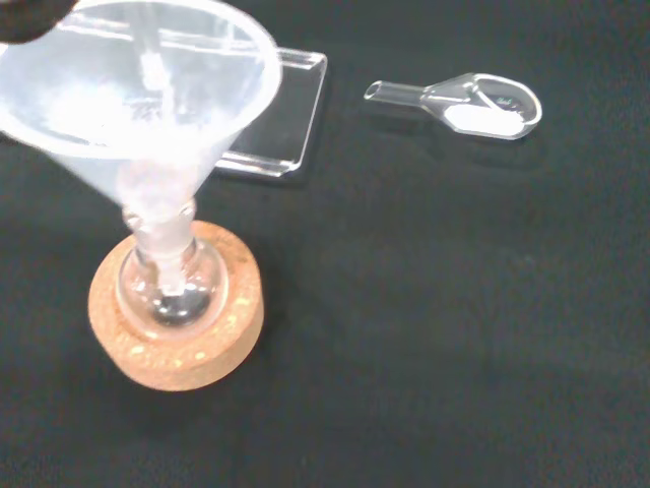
Q: How far back from the lens is the point at (553, 147)?
A: Somewhere near 388 millimeters.
Q: I'd like the distance from the camera to the point at (342, 216).
A: 358 millimeters from the camera.
Q: Could you check which is nearer to the camera, the point at (204, 415) or the point at (569, 259)?
A: The point at (204, 415) is closest.
